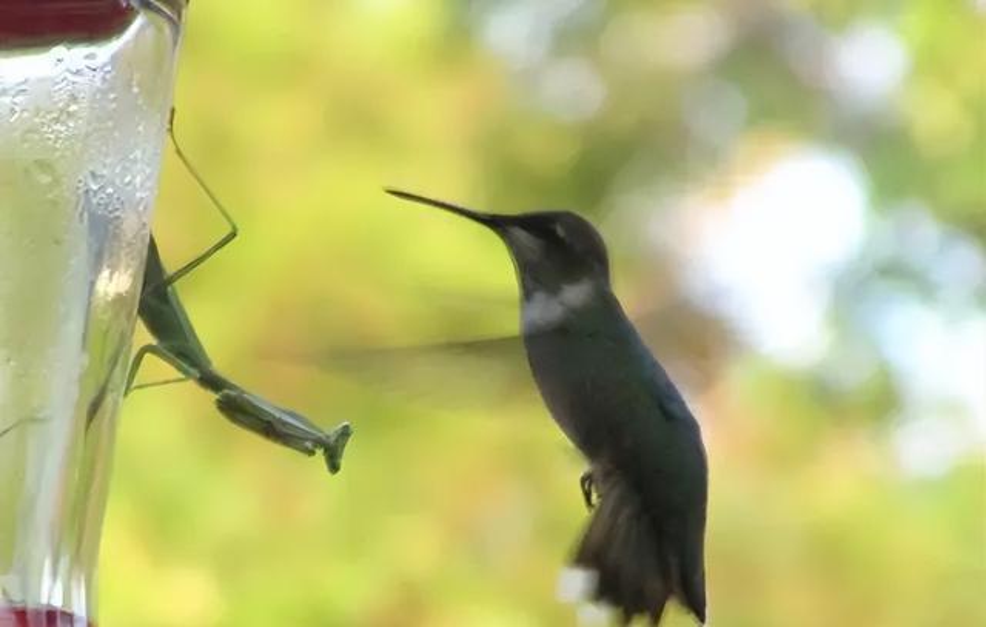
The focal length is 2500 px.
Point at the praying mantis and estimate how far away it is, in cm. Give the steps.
Location: (199, 361)
Endpoints: (168, 124), (332, 472)
Size in pixels = √((332 - 168)² + (472 - 124)²) = 385 px
Physical size ≈ 5.3 cm
Distance from the camera = focal length · physical size / size in pixels = 2500 · 5.3 / 385 = 34.4 cm
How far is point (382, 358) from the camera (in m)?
0.353
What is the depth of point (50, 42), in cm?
32.4
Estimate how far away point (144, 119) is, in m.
0.341
